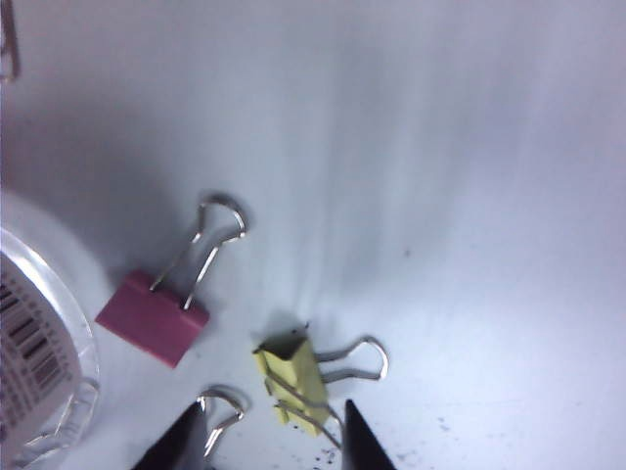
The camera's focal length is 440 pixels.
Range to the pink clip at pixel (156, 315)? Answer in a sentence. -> It's about 0.127 meters away.
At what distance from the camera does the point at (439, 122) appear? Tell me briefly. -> Approximately 0.112 meters.
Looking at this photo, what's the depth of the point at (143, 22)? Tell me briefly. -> Depth: 0.110 meters.
